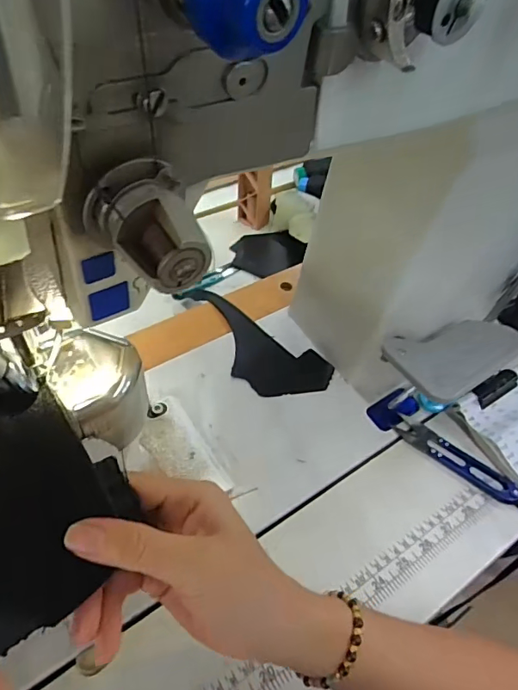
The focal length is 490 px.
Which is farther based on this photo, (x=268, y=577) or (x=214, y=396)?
(x=214, y=396)

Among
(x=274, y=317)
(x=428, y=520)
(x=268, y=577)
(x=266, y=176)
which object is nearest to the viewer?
(x=268, y=577)

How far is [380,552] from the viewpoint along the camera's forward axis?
390 mm

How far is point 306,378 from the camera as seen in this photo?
48.5 centimetres

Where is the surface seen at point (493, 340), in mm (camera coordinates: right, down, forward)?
(199, -4, 416)

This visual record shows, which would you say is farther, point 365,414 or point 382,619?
point 365,414

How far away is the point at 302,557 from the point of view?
37.9 cm

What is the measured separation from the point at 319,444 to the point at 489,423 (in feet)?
0.545

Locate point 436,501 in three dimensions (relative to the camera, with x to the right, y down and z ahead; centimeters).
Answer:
(15.2, 13.4, 42.0)

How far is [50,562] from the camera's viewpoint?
206 mm

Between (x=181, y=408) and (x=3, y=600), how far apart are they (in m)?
0.251

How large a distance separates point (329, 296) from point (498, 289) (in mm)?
149

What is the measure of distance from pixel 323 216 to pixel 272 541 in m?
0.267

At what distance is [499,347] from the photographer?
16.09 inches

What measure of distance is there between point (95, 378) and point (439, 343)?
290 mm

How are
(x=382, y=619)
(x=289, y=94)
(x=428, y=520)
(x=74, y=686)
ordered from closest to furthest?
(x=289, y=94) → (x=382, y=619) → (x=74, y=686) → (x=428, y=520)

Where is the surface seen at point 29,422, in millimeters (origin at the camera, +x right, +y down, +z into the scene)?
(-103, 35, 221)

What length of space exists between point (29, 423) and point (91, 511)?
0.048 m

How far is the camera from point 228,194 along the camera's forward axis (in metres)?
0.694

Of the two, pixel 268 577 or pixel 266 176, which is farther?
pixel 266 176

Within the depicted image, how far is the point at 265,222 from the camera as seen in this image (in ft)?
2.296

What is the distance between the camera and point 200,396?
1.513ft

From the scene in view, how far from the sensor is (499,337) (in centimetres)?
42.0
